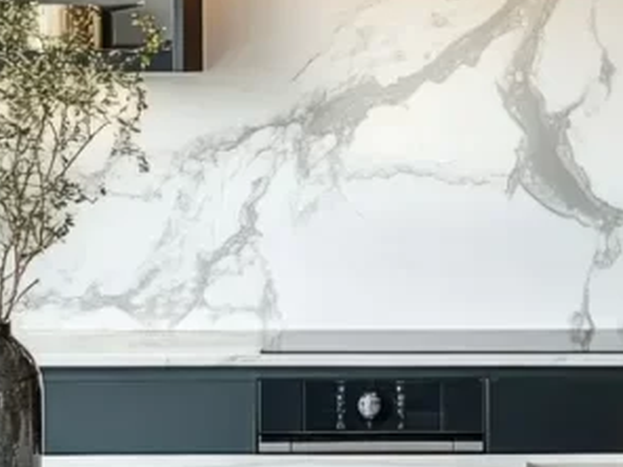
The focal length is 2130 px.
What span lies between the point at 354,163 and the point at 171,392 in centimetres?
76

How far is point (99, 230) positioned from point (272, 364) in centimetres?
73

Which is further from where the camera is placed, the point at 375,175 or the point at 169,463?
the point at 375,175

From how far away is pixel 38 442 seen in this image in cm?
247

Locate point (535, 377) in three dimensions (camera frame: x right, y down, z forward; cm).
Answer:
(43, 28, 408)

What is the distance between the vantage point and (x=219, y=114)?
4.66 m

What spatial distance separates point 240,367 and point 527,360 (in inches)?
21.8

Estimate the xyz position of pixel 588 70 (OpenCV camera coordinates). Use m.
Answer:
(0.60, -0.35, 4.57)

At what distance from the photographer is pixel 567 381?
407 centimetres

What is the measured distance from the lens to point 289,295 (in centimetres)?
466

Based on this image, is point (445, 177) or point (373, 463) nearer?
point (373, 463)

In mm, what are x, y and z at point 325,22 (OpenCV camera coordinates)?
(30, -457, 4609)

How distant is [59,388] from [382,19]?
108 cm

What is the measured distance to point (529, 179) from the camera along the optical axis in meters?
4.61

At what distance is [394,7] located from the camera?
15.1 feet

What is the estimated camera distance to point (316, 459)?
113 inches

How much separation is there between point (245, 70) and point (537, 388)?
1036 millimetres

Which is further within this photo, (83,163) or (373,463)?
(83,163)

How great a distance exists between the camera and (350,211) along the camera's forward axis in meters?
4.64

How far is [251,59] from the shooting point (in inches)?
182

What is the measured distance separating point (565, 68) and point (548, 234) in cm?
36
